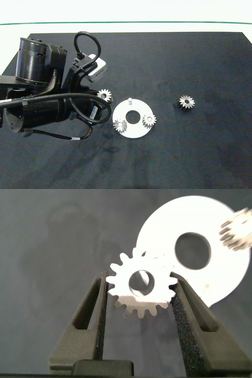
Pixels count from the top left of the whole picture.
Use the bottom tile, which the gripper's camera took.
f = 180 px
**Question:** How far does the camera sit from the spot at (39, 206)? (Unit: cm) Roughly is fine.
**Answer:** 23 cm

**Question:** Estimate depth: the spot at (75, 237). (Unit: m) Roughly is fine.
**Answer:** 0.23 m

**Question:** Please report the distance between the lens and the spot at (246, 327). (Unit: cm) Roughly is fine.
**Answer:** 23 cm

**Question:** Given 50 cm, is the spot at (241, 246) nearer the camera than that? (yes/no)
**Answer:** Yes

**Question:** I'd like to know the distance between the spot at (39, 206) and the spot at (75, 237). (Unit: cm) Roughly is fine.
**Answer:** 7 cm

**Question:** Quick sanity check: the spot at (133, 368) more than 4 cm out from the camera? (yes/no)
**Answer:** Yes

